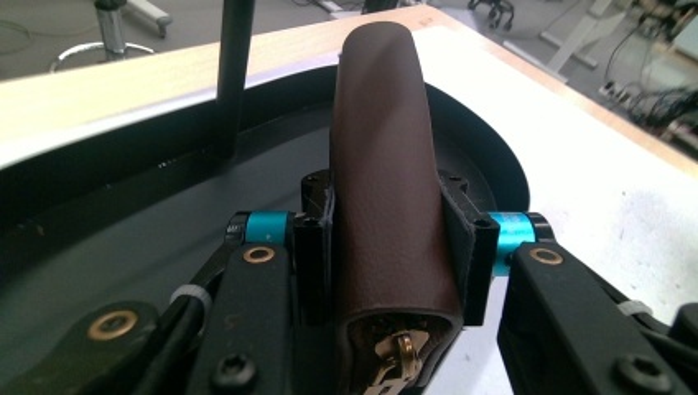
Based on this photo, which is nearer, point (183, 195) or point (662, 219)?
point (183, 195)

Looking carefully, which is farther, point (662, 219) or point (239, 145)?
point (662, 219)

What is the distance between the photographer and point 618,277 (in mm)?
230

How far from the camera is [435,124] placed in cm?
25.8

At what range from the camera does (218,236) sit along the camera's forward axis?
0.528ft

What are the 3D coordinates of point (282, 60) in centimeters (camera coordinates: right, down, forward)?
(-5.7, -12.0, 31.2)

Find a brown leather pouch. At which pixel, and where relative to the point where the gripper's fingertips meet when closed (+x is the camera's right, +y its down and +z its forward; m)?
[387,165], offset (0.000, -0.015, -0.015)

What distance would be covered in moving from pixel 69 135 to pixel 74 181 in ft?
0.229

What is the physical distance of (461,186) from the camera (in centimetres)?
10.4

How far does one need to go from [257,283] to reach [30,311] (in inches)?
4.28

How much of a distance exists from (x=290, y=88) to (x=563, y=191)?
22.6cm

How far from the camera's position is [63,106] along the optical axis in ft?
0.670

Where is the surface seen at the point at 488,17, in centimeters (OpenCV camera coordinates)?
(113.3, -144.4, 285.1)

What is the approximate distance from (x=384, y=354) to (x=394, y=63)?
97 mm

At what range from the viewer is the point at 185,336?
6.3 cm

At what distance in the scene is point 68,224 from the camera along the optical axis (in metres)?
0.141

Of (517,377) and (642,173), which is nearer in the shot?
(517,377)

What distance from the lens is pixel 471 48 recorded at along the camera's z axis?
1.428 ft
